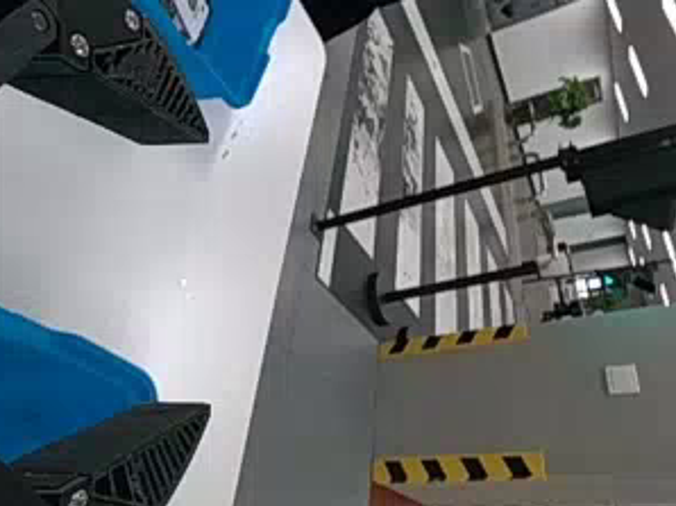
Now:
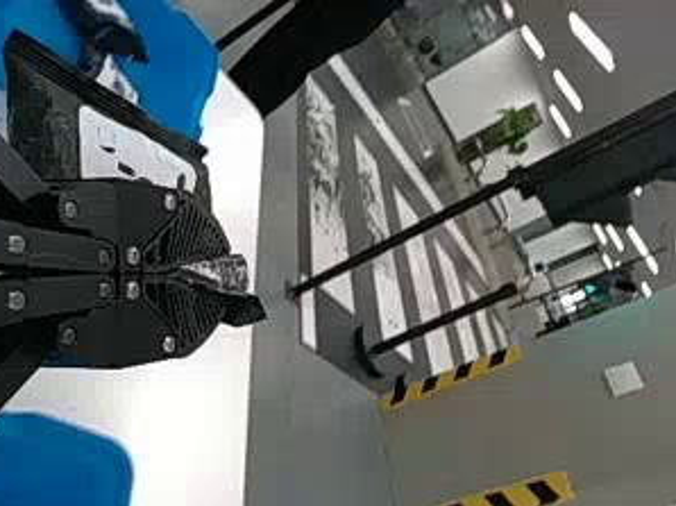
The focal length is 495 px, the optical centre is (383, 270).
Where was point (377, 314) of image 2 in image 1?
[394, 263]
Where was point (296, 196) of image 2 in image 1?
[338, 128]
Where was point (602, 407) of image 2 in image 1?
[594, 402]
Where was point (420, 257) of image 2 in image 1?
[448, 216]
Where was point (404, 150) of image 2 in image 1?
[454, 101]
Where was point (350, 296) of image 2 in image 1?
[372, 241]
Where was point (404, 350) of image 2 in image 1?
[413, 304]
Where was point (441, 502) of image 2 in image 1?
[418, 455]
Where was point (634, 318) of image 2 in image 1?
[646, 324]
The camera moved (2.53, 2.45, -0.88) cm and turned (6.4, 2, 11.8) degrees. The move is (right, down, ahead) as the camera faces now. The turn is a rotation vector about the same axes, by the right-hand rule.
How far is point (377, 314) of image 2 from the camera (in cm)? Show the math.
Match in image 1: (394, 263)
Lens distortion: small
Corrected for the turn = (394, 263) rotated by (-6.4, -2, -11.8) degrees = (381, 318)
Shift in x = 381 - 377 = 4 px, too small to triangulate
Depth: about 316.6 cm
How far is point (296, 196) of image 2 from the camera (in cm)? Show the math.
Match in image 1: (338, 128)
Lens distortion: small
Corrected for the turn = (338, 128) rotated by (-6.4, -2, -11.8) degrees = (300, 199)
Shift in x = 300 - 296 = 4 px, too small to triangulate
Depth: about 283.9 cm
